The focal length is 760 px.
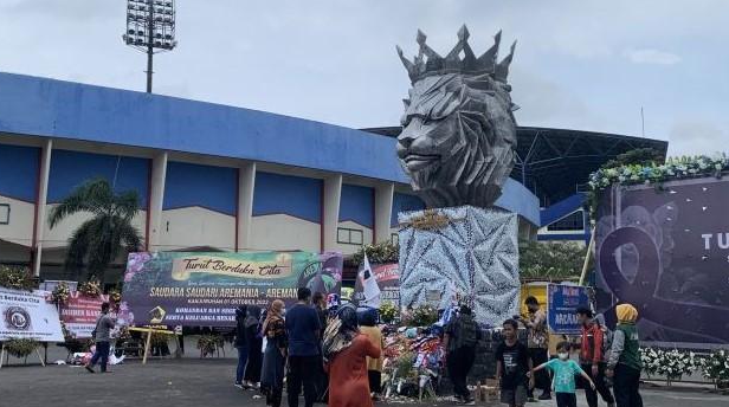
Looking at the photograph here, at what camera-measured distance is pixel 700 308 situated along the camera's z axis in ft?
42.1

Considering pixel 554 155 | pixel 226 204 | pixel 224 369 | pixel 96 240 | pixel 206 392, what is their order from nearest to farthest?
pixel 206 392 → pixel 224 369 → pixel 96 240 → pixel 226 204 → pixel 554 155

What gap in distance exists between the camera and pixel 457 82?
1398 centimetres

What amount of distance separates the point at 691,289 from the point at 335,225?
31.0 meters

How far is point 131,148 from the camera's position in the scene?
3609cm

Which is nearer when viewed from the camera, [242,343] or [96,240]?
[242,343]

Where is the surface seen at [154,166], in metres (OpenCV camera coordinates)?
(-10.40, -1.85, 37.80)

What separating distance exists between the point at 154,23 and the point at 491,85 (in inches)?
1672

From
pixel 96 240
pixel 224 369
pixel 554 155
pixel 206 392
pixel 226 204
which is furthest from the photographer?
pixel 554 155

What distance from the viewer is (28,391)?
42.0 ft

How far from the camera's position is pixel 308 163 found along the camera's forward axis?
4004 centimetres

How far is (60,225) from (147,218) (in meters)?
4.02

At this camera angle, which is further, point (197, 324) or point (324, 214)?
point (324, 214)

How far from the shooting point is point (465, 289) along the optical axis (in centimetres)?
1326

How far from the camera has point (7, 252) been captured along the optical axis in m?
35.7

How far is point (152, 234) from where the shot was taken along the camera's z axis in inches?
1470

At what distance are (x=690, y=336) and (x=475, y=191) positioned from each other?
4.48 m

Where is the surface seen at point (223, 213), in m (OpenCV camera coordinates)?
(-7.42, 0.53, 39.98)

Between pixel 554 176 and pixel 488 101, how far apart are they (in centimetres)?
6459

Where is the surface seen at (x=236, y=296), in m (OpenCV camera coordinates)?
(-3.35, 2.43, 19.89)

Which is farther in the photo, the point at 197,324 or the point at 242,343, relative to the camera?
the point at 197,324

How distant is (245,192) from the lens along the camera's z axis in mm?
39896

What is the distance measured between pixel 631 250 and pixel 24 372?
12.9 m
